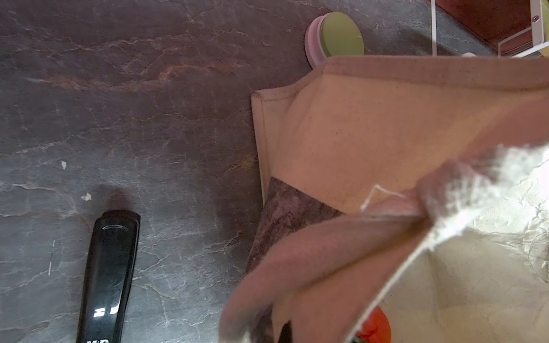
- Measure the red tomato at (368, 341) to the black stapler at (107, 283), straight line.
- About 0.240 meters apart.
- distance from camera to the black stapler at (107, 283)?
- I'd say 0.196 meters.
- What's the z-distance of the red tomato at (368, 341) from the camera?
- 0.245 meters, roughly.
